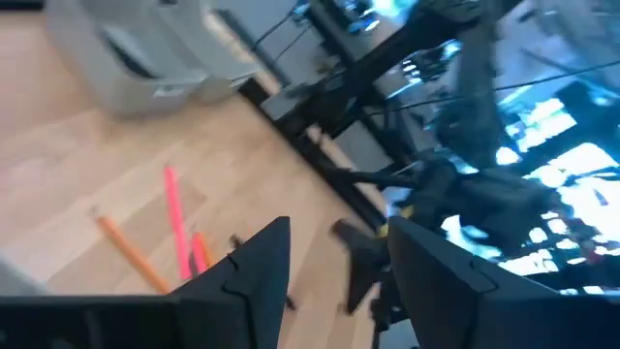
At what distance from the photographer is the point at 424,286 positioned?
0.261ft

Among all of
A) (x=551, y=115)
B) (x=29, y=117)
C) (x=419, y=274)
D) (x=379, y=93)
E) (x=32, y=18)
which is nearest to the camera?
(x=419, y=274)

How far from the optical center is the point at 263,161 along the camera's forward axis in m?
0.610

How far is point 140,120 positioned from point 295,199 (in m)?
0.299

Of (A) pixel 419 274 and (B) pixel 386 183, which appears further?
(B) pixel 386 183

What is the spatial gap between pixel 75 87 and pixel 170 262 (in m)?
0.265

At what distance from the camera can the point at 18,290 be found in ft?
0.717

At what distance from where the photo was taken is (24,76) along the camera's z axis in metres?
0.371

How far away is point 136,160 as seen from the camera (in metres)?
0.415

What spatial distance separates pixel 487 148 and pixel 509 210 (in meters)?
0.084

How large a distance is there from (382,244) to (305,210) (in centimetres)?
30.8

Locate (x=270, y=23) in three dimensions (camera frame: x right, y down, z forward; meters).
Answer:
(-0.412, -1.521, 3.090)

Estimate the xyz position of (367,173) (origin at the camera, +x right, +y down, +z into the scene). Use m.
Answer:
(0.125, -0.010, 0.707)

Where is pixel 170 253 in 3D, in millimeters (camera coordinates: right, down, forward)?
(-172, 92, 378)

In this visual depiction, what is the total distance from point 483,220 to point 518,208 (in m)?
0.031

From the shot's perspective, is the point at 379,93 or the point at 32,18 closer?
the point at 32,18

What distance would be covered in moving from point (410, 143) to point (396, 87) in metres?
0.206

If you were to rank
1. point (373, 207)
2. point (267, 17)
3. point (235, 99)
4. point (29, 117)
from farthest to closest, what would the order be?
point (267, 17), point (373, 207), point (235, 99), point (29, 117)

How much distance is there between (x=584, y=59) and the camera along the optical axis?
3756mm

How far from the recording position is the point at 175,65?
51.4 centimetres

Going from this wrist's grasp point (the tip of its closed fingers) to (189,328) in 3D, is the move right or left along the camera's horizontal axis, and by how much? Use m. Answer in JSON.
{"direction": "left", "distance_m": 0.025}

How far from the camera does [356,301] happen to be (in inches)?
14.07

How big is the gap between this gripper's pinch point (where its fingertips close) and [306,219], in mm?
497

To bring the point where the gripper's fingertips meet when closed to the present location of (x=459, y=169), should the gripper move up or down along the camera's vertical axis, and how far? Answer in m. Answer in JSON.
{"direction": "up", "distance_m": 0.028}

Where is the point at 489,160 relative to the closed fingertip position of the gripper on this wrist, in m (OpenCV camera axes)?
(0.182, -0.037, 0.228)

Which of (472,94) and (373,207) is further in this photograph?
(373,207)

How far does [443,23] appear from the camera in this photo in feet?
1.562
